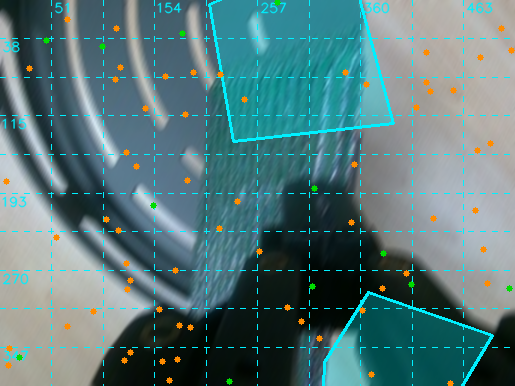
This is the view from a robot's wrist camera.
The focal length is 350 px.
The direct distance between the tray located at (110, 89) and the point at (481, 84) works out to 24.1 cm.
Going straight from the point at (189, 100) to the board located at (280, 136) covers 11.5 cm.
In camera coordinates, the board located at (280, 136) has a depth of 13.3 cm.
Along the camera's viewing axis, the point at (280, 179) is 13.4 cm out.
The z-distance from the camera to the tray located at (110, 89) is 23.1 cm.
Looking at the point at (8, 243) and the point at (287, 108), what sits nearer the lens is the point at (287, 108).
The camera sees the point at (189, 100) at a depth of 22.8 cm.
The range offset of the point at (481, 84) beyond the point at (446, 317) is 16.1 cm.
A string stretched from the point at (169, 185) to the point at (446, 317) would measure 19.5 cm.
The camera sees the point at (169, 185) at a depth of 22.9 cm.
